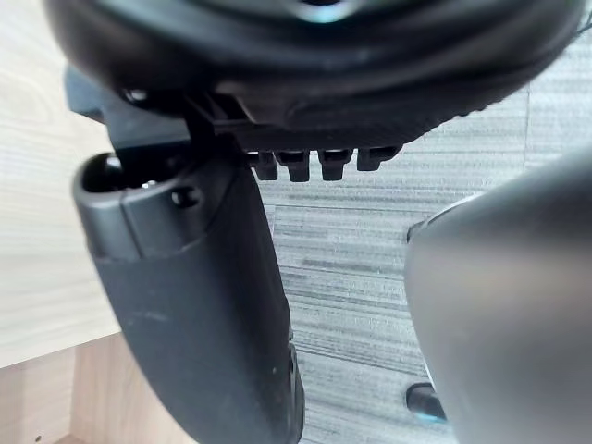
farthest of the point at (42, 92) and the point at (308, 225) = the point at (308, 225)
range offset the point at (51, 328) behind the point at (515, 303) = 22 cm
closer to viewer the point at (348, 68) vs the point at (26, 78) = the point at (348, 68)
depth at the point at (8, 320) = 25 cm
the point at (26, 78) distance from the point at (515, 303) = 39 cm
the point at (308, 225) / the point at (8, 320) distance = 46 cm
